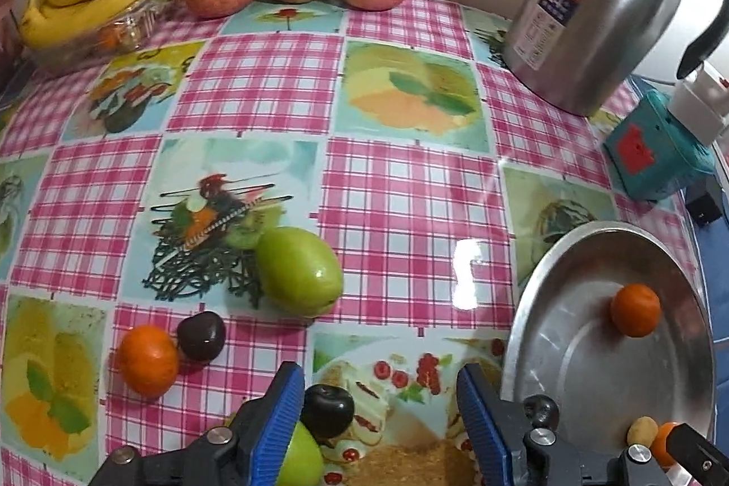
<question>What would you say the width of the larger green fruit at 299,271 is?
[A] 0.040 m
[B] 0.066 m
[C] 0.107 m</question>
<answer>[A] 0.040 m</answer>
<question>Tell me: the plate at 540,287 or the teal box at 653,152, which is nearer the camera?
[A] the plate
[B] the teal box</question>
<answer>[A] the plate</answer>
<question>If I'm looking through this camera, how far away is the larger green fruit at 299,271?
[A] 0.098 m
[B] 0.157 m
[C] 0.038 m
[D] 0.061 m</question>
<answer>[B] 0.157 m</answer>
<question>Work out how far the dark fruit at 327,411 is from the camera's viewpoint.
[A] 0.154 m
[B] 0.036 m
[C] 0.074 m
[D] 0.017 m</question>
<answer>[A] 0.154 m</answer>
